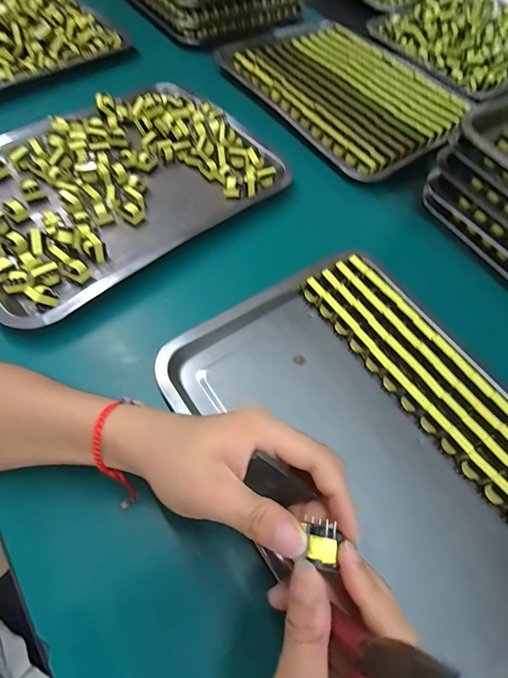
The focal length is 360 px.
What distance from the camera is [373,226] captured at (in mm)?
567

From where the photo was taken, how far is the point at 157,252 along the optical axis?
393 mm

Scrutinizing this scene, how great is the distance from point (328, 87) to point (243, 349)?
0.487 meters

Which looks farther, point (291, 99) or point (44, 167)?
point (291, 99)

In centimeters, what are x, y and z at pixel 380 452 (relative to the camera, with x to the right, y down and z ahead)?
(12.0, 10.8, 34.6)

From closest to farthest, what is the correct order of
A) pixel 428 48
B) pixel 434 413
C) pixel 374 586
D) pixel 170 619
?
pixel 374 586, pixel 170 619, pixel 434 413, pixel 428 48

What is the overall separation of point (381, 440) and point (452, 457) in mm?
62

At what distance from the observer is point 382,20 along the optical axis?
2.264 ft

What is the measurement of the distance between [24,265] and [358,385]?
1.164 feet

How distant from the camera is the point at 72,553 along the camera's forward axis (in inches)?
11.39

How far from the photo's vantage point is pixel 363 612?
0.174m

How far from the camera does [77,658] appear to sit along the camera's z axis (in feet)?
0.854

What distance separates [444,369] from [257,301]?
0.195 m

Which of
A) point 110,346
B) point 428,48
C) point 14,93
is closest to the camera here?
point 110,346

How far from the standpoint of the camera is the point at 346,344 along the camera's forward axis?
0.380 m

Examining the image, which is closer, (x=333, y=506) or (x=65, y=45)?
(x=333, y=506)

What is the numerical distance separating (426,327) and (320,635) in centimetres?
29.0

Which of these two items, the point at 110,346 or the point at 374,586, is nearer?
the point at 374,586

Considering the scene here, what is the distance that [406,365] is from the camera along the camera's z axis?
1.163ft

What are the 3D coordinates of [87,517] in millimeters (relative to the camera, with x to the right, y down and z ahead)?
(-138, 147, 301)

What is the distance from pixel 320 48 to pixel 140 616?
0.823 metres

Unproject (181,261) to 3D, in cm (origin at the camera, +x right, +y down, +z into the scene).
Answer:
(-8.0, -8.6, 40.4)

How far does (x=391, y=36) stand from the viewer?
0.689m
